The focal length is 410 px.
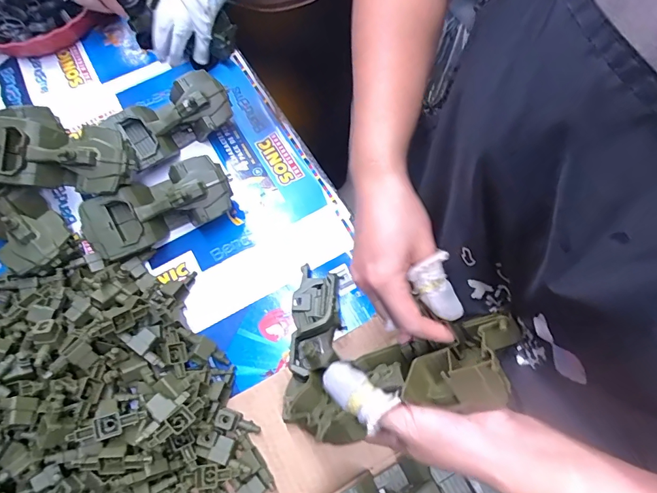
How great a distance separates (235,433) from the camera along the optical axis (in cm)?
44.1

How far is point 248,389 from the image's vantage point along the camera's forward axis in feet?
1.530

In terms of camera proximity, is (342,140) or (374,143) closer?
(374,143)

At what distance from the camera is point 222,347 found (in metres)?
0.487

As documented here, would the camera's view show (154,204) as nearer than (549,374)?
No

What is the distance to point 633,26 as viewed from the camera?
141mm

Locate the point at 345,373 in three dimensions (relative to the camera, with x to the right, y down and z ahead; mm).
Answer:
(12, 89, 293)

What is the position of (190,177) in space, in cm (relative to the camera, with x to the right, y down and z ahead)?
(-16.8, -8.4, 50.4)

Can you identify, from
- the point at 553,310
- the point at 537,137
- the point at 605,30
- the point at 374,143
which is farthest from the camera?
the point at 374,143

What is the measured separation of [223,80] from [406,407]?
1.880 feet

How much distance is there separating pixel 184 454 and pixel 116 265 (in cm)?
22.9

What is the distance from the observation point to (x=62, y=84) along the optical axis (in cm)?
66.5

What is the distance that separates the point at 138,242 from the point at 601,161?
479 mm

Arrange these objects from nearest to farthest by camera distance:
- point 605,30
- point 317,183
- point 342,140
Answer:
point 605,30 → point 317,183 → point 342,140

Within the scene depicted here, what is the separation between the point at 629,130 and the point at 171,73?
0.671m

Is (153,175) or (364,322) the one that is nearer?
(364,322)

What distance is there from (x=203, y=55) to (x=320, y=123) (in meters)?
0.520

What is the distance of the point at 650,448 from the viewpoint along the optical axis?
0.201 m

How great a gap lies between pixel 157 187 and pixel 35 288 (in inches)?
7.18

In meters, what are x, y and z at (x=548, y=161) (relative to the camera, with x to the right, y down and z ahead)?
(0.092, -0.036, 0.174)

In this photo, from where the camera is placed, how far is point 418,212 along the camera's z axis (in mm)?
285

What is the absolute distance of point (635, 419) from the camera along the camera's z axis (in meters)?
0.197

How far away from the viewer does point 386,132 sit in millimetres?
292
